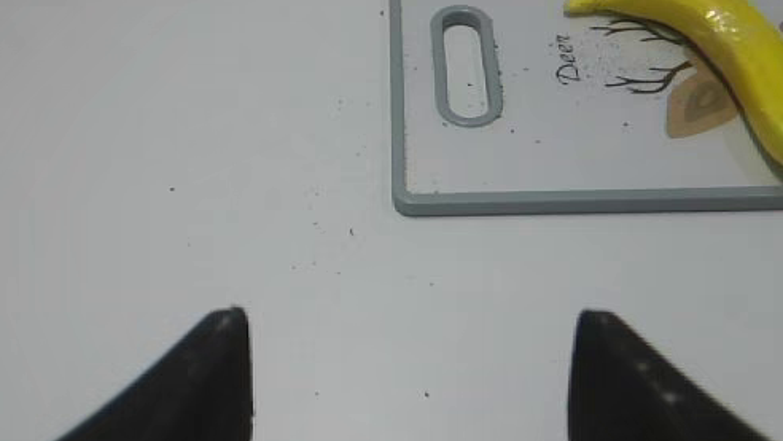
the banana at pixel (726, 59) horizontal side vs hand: right
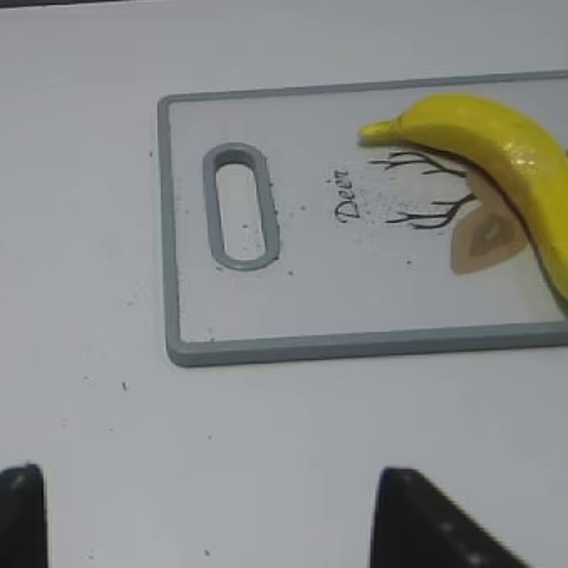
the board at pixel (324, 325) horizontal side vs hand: right
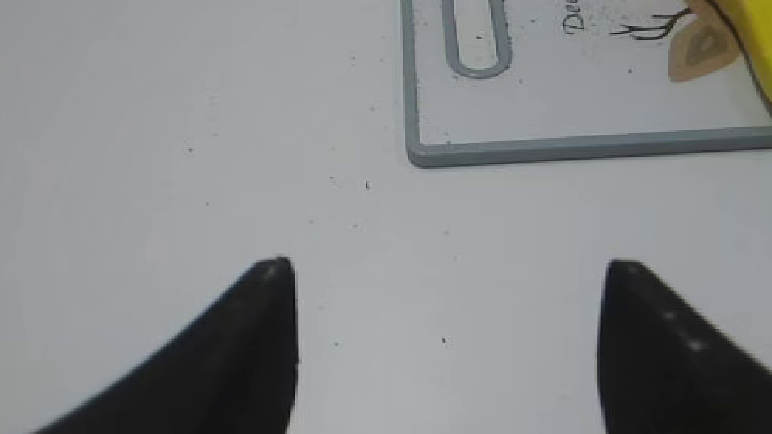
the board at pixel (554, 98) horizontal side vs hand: right
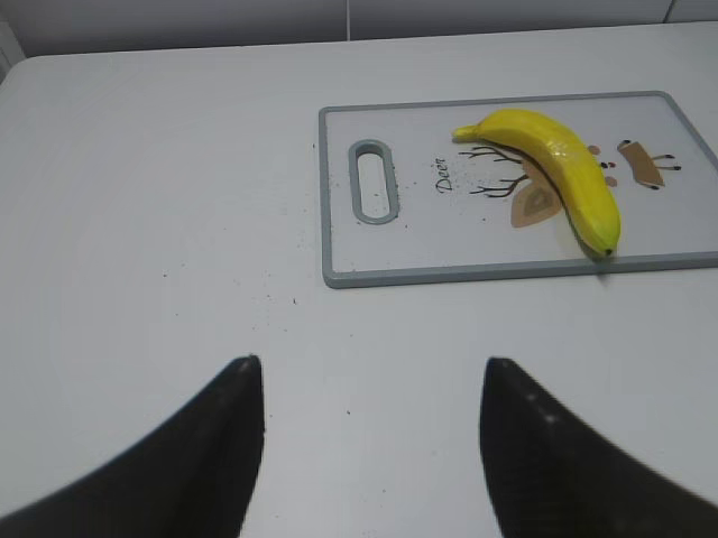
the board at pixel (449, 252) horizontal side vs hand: right
